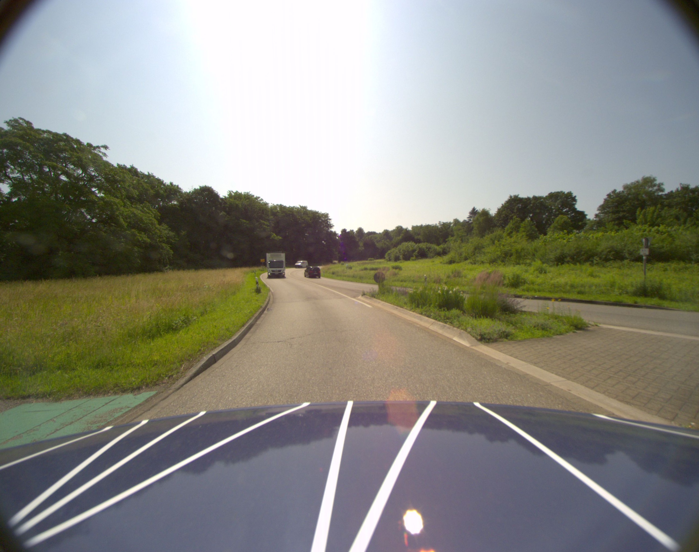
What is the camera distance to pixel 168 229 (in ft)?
174

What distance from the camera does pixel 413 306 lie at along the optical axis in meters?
8.39

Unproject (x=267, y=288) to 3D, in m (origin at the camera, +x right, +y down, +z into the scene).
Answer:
(-6.75, 0.79, 19.77)

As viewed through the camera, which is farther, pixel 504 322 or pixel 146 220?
pixel 146 220

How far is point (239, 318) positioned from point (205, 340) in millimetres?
2123

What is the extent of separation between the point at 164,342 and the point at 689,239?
93.1 feet

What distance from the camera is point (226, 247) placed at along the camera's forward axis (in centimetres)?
6579

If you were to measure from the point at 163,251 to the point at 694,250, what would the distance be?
63.6 meters

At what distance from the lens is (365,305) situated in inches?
416

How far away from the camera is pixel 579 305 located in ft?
33.8

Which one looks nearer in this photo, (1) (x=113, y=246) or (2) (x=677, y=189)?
(1) (x=113, y=246)

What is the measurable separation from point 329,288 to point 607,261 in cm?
2152

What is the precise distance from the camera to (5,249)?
2637 centimetres

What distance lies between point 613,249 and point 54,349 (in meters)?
29.6

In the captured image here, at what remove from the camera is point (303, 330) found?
693 centimetres

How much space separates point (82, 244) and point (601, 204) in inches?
4493

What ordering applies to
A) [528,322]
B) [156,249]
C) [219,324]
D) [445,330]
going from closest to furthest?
[445,330]
[528,322]
[219,324]
[156,249]

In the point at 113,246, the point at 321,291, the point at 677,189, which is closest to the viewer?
the point at 321,291

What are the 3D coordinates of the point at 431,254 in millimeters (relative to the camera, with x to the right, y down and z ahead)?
(17790, -5481, 54294)

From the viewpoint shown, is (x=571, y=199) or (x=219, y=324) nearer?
(x=219, y=324)

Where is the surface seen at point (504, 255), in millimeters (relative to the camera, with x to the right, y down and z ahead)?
(16870, -2515, 26858)

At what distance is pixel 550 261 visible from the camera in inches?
837

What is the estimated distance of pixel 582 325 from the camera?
6.00 meters
